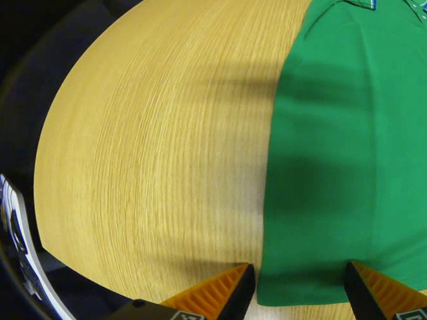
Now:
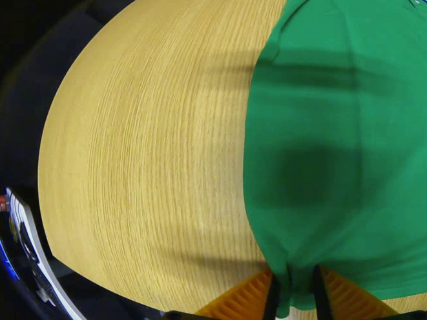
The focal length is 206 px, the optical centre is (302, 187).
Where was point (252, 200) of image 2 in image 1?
[274, 193]
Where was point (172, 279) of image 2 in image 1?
[178, 273]
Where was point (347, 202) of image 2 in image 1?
[361, 198]
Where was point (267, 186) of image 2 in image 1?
[289, 179]
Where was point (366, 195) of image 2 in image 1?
[378, 192]
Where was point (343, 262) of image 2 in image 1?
[356, 255]
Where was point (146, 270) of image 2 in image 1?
[149, 264]
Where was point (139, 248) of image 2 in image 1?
[144, 239]
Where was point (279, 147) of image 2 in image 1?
[302, 144]
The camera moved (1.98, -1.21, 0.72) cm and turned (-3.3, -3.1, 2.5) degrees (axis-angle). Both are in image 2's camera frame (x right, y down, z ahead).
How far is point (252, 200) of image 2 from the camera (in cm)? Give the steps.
Match in image 1: (274, 193)
Lens distortion: small
With the camera's turn undone = (274, 193) rotated by (3.3, 3.1, -2.5) degrees = (285, 182)
Shift in x = 285 - 252 = 33 px
Pixels from centre = 285 - 302 = -17 px
Depth = (focal length * move right - pixels from centre * move ahead) / shift = (206 * 1.98 - (-17) * 0.72) / 33 = (407.88 - (-12.24)) / 33 = 420.12 / 33 = 12.7 cm
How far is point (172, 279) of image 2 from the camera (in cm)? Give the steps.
Match in image 1: (178, 273)
Lens distortion: too large to triangulate
Estimated depth: about 12.6 cm
